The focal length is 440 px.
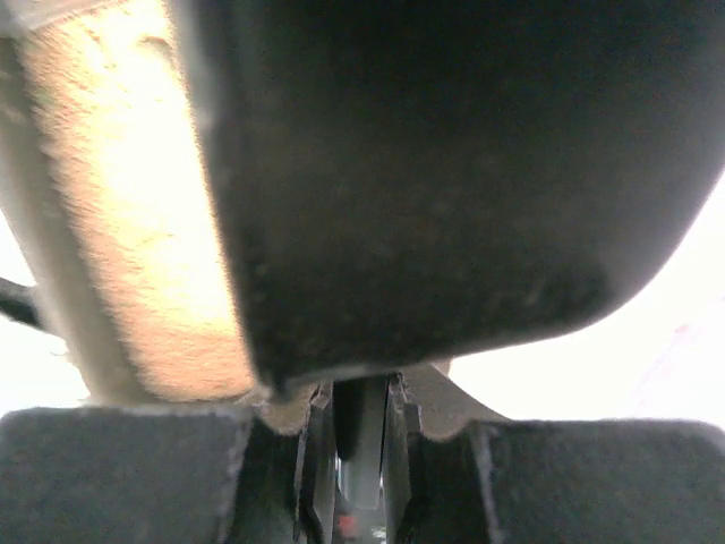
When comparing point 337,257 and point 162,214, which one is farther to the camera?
point 162,214

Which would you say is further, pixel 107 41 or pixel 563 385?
pixel 563 385

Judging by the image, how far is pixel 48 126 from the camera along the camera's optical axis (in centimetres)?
26.8

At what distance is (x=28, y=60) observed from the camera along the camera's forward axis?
25.3 centimetres

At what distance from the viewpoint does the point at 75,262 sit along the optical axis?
0.291m

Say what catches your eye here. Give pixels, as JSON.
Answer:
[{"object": "scoop", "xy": [453, 170]}]

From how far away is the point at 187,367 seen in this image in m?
0.339

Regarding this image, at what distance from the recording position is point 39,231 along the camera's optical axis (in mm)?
266

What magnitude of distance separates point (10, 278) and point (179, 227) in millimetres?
128

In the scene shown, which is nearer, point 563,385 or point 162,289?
point 162,289

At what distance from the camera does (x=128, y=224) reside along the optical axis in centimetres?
30.4

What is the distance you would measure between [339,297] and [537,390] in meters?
0.419

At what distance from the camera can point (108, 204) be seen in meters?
0.294

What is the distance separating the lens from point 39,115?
26.6 centimetres

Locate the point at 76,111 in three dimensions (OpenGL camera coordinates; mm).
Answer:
(-178, 98, -269)

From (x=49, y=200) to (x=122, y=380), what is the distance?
0.433 feet

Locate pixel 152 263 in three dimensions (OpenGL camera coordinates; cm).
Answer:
(-15.5, 0.6, -31.8)
